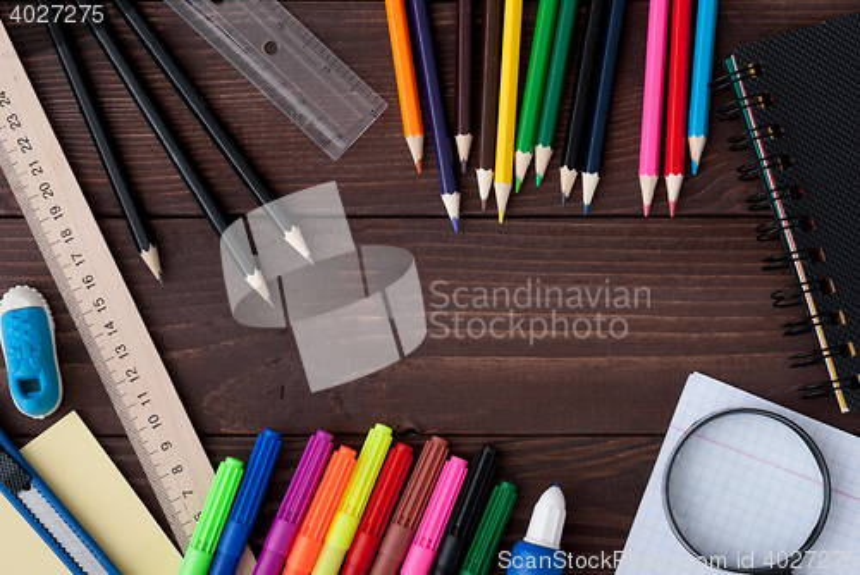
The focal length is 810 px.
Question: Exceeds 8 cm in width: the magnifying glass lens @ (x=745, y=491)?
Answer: nope

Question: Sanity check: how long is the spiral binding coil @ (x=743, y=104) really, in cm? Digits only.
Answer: 2.2

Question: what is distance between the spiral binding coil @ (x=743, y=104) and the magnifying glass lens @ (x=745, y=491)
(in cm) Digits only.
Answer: 14.5

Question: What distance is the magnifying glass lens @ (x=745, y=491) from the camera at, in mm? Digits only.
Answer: 303

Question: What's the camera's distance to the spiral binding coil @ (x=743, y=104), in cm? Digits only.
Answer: 30.8

